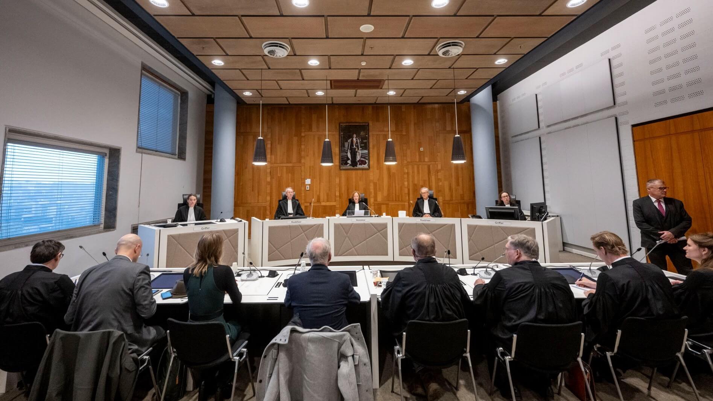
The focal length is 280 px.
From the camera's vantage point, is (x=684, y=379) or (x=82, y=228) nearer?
(x=684, y=379)

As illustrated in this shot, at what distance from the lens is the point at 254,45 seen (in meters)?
4.34

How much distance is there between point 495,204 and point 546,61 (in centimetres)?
327

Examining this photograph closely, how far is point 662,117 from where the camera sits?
411cm

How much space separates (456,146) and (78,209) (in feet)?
20.2

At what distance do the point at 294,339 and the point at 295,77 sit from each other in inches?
208

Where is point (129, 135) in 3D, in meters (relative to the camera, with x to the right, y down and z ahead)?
(-3.79, -1.09, 4.70)

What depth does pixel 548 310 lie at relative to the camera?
1.77 m

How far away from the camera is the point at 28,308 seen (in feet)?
5.85

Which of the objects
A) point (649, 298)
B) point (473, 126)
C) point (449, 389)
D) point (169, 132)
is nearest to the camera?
point (649, 298)

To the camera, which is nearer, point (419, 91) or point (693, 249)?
point (693, 249)

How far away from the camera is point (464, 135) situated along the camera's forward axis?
774 centimetres

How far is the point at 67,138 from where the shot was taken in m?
3.71

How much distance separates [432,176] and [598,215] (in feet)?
11.7

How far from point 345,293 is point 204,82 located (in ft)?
23.2

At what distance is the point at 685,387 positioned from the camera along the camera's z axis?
2.08 metres

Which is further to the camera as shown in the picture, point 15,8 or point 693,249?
point 15,8

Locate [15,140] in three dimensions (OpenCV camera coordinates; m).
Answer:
(-3.90, -0.68, 3.23)

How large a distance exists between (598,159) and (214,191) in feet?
25.3

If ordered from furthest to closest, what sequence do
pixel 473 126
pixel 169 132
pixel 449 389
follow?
pixel 473 126
pixel 169 132
pixel 449 389

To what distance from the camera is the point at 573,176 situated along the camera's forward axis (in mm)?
5605

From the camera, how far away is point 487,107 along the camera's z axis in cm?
688

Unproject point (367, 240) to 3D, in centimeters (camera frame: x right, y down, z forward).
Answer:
(19, 70, 499)
